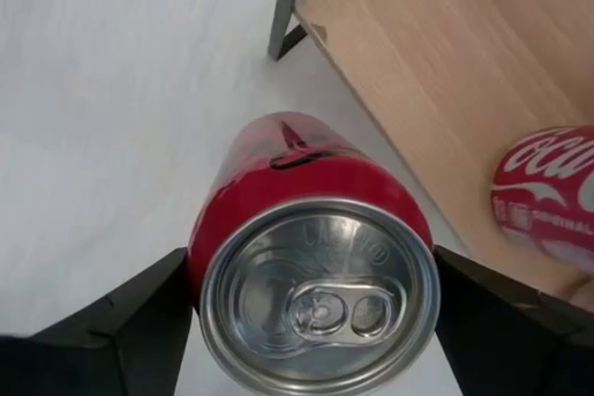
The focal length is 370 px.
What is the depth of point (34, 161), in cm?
33.2
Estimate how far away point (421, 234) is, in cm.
8.3
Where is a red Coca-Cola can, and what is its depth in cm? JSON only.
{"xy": [569, 178], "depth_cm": 15.2}
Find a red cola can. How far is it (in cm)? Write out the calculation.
Position in the image: (313, 270)
Edge pixels: (207, 199), (419, 353)
Size in pixels = sqrt((419 - 207)^2 + (353 - 199)^2) = 262 px
Real size: about 6.3 cm
Distance = focal length * real size / size in pixels = 370 * 6.3 / 262 = 8.9 cm
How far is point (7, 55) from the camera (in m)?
0.316
